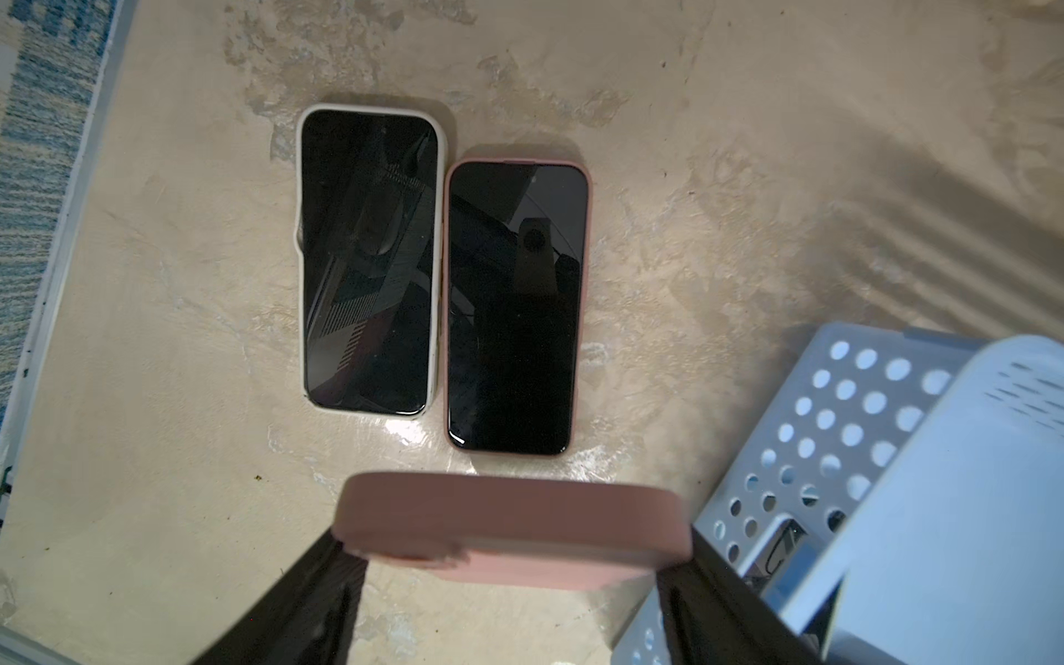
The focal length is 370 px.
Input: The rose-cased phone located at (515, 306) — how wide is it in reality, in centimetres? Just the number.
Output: 6.9
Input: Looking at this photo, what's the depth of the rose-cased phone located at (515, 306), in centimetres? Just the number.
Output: 19.3
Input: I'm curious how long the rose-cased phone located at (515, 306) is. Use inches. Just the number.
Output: 5.7
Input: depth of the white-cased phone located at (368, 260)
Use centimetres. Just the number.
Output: 19.4
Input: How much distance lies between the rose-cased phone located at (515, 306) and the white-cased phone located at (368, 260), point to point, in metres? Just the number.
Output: 0.079
